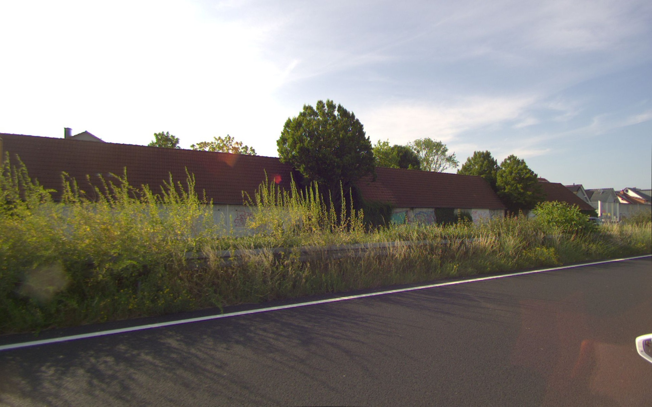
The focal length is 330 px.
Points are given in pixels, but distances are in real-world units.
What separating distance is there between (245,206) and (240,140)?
15271 millimetres

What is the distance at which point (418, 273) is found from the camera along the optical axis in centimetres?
735

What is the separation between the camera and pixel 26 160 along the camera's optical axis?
20080mm

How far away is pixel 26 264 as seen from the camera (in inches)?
154

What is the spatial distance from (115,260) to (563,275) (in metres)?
8.82

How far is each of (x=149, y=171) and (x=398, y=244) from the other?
21162 millimetres

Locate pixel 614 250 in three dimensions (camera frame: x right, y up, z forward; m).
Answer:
(10.24, -1.54, 11.98)

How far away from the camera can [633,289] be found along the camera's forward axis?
6.40 m

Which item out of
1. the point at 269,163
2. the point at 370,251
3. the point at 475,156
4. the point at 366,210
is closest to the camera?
the point at 370,251

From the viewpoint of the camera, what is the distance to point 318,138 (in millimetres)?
25062

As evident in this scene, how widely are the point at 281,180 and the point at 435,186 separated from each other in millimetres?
18159

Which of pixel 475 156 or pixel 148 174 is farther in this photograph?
pixel 475 156

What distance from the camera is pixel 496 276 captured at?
24.2ft

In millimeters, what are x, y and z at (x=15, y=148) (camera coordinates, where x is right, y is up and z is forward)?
(-18970, 3371, 20291)

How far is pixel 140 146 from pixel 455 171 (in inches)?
1321

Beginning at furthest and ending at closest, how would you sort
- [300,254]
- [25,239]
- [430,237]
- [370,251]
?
[430,237] > [370,251] > [300,254] > [25,239]

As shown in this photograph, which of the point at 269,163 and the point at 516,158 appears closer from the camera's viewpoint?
the point at 269,163

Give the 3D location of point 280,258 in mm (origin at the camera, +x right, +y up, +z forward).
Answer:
(-942, -985, 6514)

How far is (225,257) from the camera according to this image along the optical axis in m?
5.76

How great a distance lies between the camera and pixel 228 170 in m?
26.2

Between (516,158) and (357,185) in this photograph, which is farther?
(516,158)

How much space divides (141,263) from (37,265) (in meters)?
1.25

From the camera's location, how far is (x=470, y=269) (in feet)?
26.3
